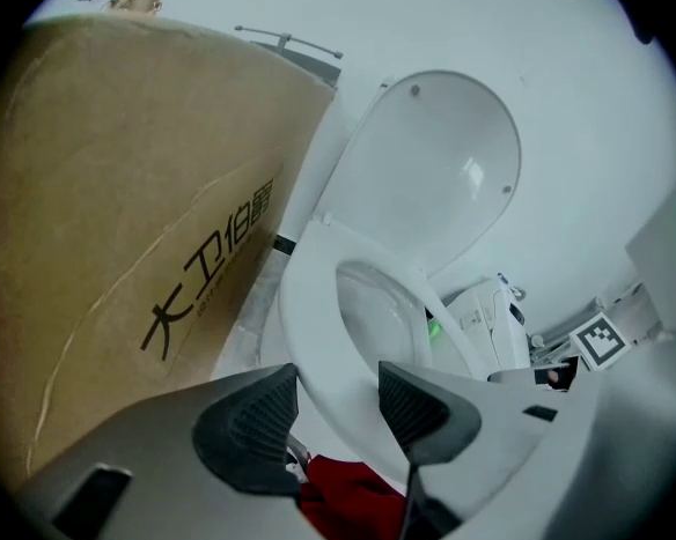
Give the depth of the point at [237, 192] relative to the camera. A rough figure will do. 20cm
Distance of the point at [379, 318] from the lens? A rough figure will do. 45cm
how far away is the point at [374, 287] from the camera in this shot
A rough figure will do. 45cm
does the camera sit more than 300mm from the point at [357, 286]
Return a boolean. true
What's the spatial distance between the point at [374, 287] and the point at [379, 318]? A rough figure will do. 9cm
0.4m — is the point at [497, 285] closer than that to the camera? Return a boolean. false
